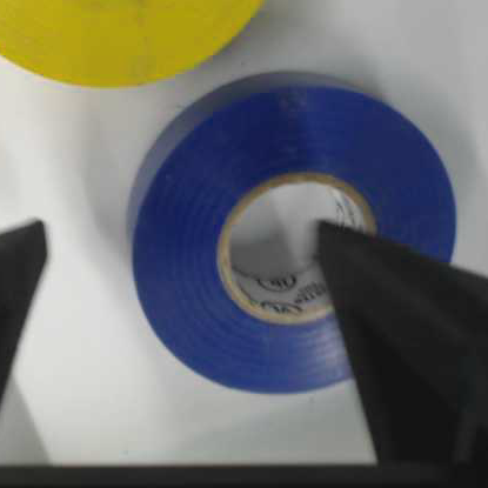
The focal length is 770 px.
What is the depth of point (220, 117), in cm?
16.7
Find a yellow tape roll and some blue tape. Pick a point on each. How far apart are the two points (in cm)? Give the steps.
Yellow tape roll: pixel (101, 35), depth: about 16.0 cm
Blue tape: pixel (194, 278), depth: about 17.8 cm
Difference across the image: about 5.6 cm
Depth difference = 17.8 - 16.0 = 1.8 cm
Straight-line distance = sqrt(difference across the image^2 + depth difference^2) = sqrt(5.6^2 + 1.8^2) = 5.9 cm
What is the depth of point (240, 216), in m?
0.19
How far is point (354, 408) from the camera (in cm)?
21.6
